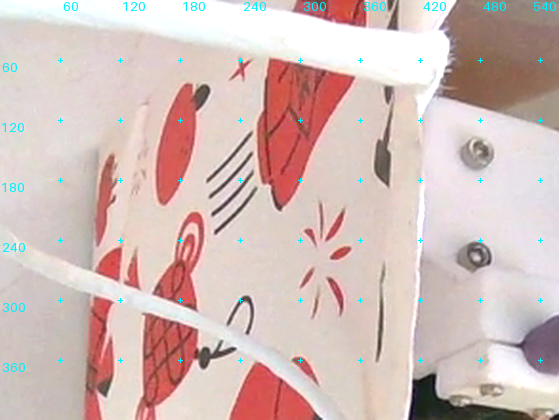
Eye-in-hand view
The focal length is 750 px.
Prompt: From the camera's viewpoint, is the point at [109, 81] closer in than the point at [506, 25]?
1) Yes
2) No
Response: 2) No

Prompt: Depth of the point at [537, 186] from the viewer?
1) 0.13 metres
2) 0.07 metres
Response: 1) 0.13 metres

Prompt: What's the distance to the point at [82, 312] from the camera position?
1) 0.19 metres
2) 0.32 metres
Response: 2) 0.32 metres

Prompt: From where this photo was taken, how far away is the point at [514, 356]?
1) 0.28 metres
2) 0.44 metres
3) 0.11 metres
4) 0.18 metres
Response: 3) 0.11 metres

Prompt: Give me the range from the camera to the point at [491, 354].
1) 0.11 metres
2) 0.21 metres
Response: 1) 0.11 metres

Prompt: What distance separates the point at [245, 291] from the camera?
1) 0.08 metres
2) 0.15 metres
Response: 2) 0.15 metres

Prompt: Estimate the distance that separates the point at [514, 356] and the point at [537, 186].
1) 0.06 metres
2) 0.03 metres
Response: 2) 0.03 metres

